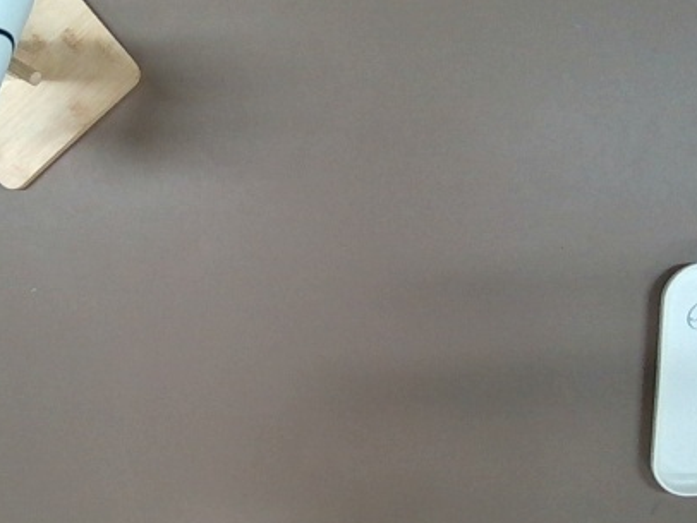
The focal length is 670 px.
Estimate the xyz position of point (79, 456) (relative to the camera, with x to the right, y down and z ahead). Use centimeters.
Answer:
(-25.8, 18.7, 60.1)

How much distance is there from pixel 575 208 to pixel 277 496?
0.383 metres

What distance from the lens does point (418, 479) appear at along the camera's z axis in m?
0.630

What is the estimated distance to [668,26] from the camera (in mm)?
620

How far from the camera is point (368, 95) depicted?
0.602m

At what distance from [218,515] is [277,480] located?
6.7 centimetres

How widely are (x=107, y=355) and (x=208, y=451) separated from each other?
13.2cm

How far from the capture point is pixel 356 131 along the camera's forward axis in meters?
0.603

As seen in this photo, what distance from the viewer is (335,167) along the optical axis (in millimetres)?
604

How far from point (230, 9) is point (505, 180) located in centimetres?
28.3

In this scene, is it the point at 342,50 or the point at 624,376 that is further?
the point at 624,376

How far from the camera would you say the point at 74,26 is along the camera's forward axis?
0.567 meters

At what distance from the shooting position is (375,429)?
0.623 meters

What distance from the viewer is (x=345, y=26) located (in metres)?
0.597

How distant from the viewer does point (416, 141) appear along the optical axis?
1.996 ft

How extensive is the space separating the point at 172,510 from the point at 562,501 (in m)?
0.376

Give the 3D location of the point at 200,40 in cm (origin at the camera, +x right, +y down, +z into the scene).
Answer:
(-13.0, -19.2, 58.6)

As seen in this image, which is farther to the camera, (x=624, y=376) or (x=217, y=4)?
(x=624, y=376)

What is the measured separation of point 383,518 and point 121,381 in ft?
0.933

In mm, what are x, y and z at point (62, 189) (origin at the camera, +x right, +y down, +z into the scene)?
(-258, -66, 584)
